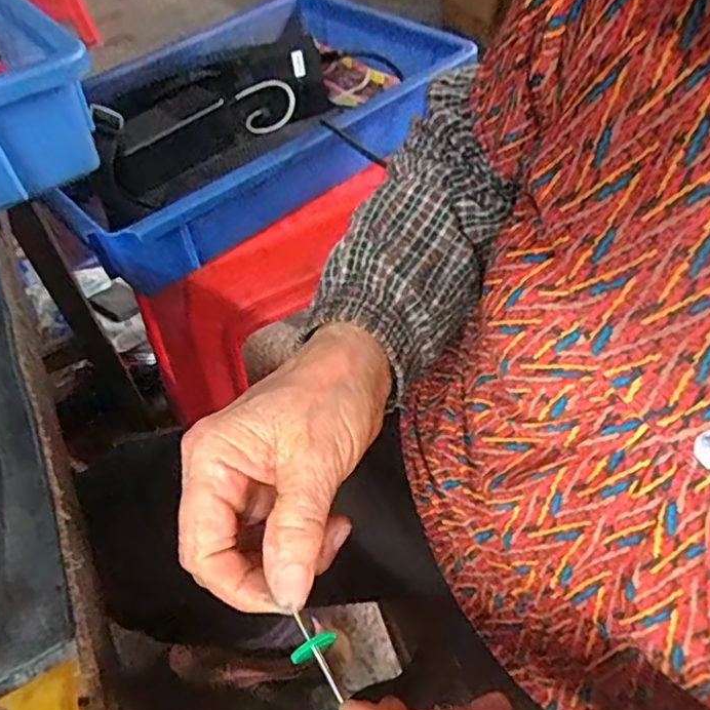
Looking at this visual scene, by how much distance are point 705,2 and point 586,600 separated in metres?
0.21

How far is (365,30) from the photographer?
0.71 m

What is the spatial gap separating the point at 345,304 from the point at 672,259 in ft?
0.43

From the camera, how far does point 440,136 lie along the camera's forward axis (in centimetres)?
35.4

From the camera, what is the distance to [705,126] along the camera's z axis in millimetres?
179

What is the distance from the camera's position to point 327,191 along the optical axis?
0.60 meters

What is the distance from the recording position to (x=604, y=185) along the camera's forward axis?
0.679ft

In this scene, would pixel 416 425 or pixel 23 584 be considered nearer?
pixel 23 584

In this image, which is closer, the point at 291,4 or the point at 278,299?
the point at 278,299

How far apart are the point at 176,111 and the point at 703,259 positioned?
1.959ft

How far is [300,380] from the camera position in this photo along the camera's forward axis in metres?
0.24

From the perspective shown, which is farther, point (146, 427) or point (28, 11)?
point (146, 427)

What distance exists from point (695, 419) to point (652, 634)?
0.09 metres

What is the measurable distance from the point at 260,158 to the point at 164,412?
2.274 feet

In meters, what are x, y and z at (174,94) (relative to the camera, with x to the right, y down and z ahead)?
(-0.200, -0.288, 0.674)

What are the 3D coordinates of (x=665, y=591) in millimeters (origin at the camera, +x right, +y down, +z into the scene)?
(111, 85, 216)

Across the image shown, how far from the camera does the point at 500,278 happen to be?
0.854 feet

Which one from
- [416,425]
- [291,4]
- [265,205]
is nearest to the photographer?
[416,425]

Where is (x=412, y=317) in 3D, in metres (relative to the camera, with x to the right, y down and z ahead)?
(0.027, -0.018, 0.287)

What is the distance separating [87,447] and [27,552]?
84.9 centimetres

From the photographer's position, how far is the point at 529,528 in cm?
26.0

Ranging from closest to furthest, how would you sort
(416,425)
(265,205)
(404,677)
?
(416,425) → (404,677) → (265,205)

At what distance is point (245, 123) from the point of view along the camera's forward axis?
67.3cm
